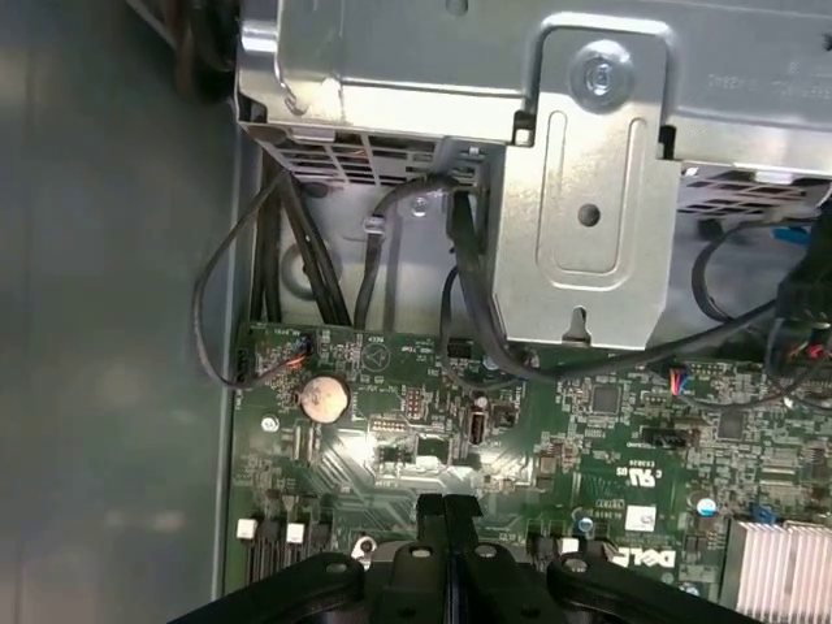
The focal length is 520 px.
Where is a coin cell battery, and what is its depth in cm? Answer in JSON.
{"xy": [325, 397], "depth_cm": 22.2}
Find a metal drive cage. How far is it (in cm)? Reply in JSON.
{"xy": [585, 196], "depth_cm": 14.0}
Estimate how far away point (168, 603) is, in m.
0.180
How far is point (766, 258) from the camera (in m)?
0.240
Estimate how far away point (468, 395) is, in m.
0.229
